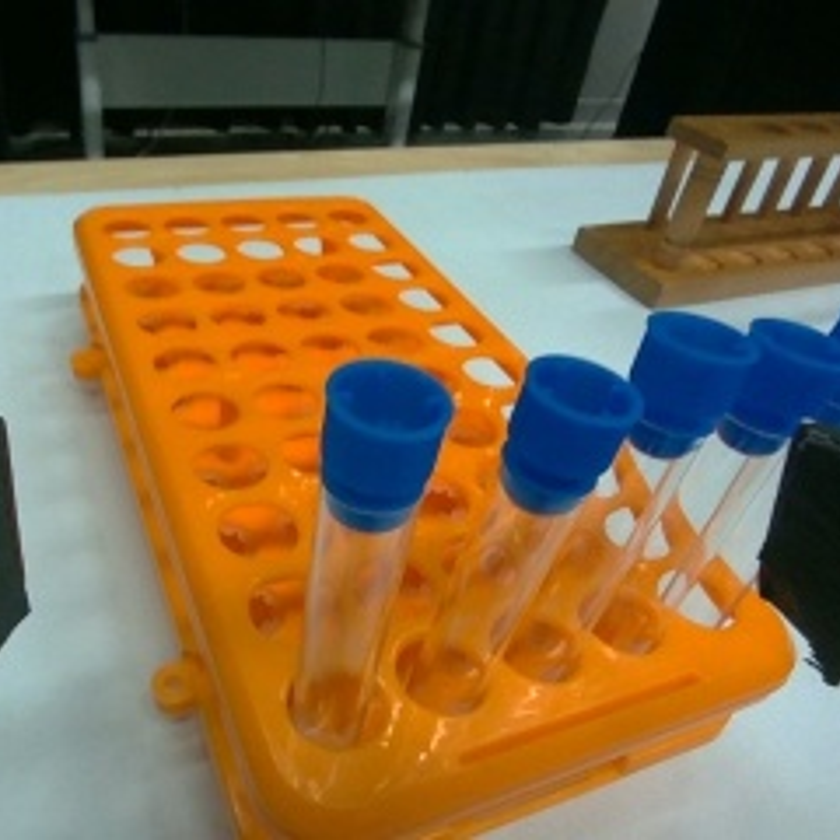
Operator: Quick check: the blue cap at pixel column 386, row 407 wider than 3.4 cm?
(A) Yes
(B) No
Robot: B
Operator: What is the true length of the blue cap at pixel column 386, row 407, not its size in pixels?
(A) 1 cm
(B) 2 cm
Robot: B
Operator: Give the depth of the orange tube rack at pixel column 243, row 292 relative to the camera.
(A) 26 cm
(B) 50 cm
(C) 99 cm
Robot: A
